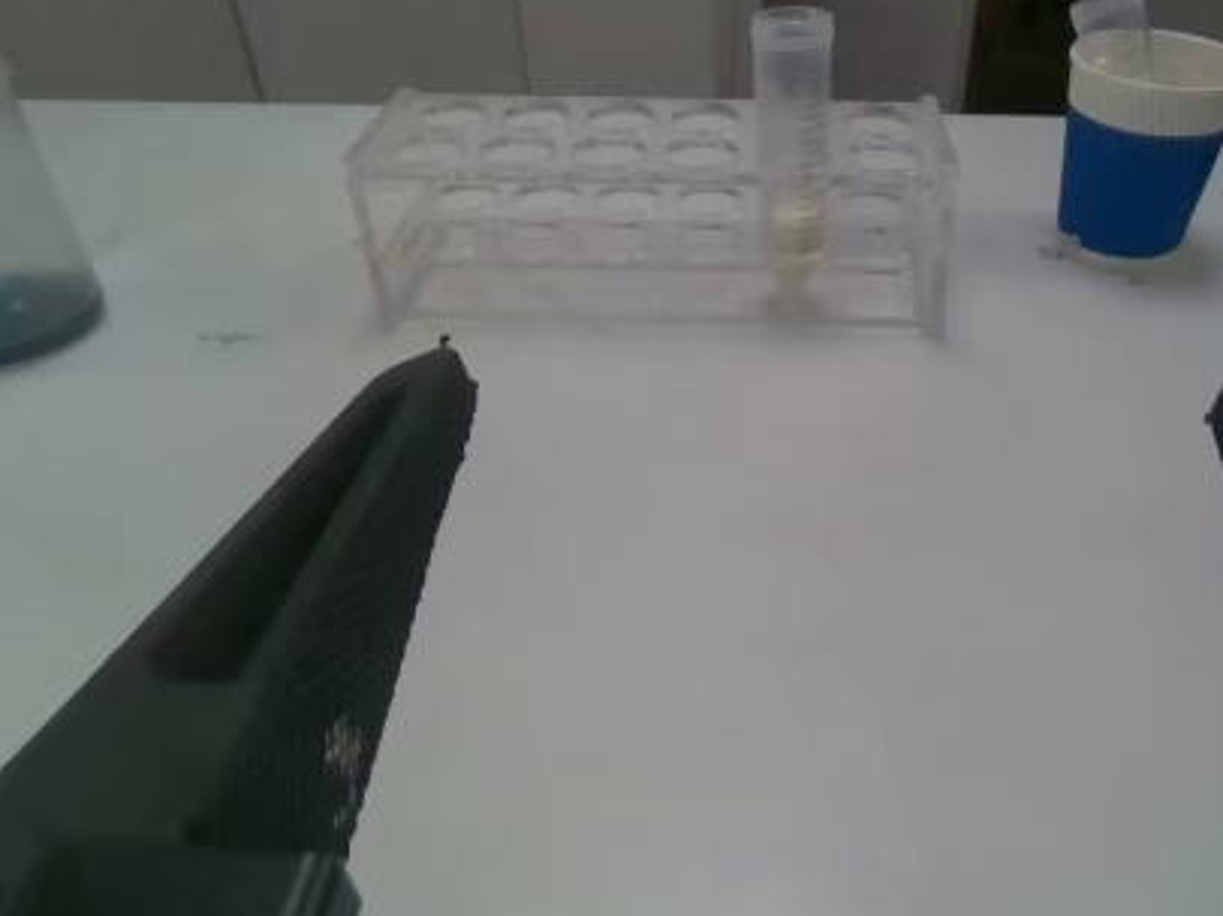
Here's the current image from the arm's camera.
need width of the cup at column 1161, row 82 6.1 cm.
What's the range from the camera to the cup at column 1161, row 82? 43.6 cm.
